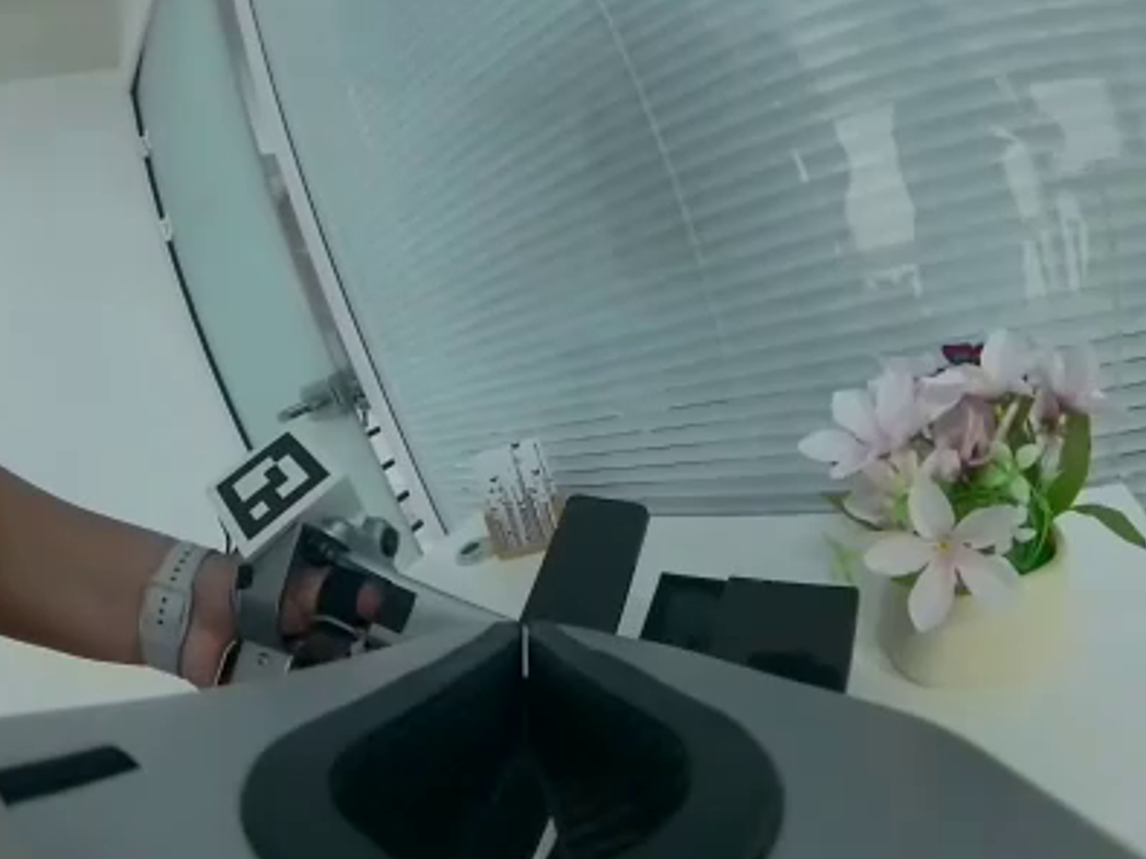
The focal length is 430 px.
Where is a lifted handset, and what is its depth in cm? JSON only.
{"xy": [581, 567], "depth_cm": 20.9}
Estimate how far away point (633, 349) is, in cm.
47.9
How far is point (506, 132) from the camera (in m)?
0.454
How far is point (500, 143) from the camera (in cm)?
46.5
